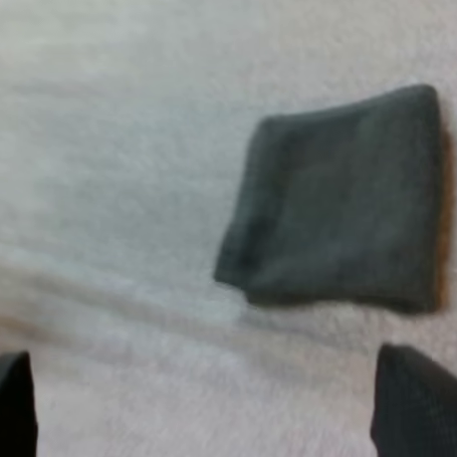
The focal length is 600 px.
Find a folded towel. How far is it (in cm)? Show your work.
Pixel: (341, 203)
Edges: (240, 188), (443, 200)
Size in the image = √((443 − 240)² + (200 − 188)²) = 203 px
Real size ≈ 14.9 cm
Distance = focal length × real size ÷ size in the image = 600 × 14.9 ÷ 203 = 44.0 cm
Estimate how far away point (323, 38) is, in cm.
50.5
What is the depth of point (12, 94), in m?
0.676
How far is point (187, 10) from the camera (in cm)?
59.1
